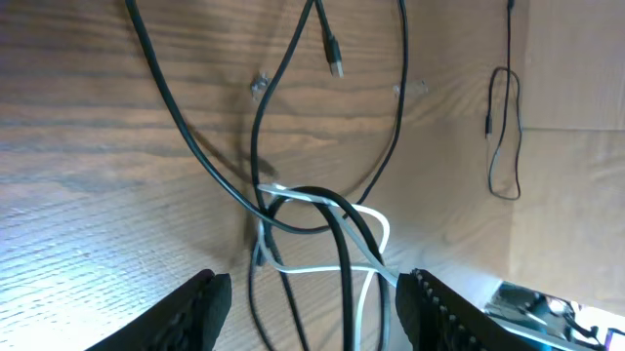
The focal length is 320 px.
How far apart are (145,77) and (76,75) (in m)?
0.033

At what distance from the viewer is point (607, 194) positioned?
2.161 ft

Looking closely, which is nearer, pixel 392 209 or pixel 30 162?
pixel 30 162

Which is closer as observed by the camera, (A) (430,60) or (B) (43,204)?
(B) (43,204)

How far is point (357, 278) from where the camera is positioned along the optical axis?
0.357 m

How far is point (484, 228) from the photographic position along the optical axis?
65.8 cm

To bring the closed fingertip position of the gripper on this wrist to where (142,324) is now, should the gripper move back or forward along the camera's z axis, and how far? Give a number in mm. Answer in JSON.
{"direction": "back", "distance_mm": 34}

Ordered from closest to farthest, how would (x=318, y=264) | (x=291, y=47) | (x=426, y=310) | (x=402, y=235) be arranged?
1. (x=426, y=310)
2. (x=291, y=47)
3. (x=318, y=264)
4. (x=402, y=235)

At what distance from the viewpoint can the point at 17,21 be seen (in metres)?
0.142

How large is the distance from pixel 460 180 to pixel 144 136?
1.606 feet

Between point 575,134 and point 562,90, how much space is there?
0.325 feet

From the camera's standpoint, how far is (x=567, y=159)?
2.272 feet

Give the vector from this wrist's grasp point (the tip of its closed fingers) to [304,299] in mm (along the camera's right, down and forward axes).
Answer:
(-9, 83, 203)

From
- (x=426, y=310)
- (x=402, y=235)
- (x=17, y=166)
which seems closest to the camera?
(x=426, y=310)

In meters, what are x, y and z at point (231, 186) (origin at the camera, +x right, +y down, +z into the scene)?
(-0.058, 0.008, 0.223)

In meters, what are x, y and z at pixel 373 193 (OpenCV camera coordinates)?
(0.066, 0.020, 0.355)

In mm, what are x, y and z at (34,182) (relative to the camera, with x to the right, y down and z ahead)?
(-136, 3, 153)

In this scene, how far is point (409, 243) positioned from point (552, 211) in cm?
52.5

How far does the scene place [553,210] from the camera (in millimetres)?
734

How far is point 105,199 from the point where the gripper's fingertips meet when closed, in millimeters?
142

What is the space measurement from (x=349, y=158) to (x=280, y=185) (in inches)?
3.49

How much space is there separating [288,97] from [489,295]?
74.5cm

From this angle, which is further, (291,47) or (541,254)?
(541,254)

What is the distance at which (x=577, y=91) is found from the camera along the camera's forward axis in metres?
0.657

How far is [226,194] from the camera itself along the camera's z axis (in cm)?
22.7

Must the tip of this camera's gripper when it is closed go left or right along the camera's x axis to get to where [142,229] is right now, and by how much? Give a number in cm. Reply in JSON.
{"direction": "left", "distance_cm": 10.3}

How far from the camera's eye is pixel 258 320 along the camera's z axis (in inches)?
10.36
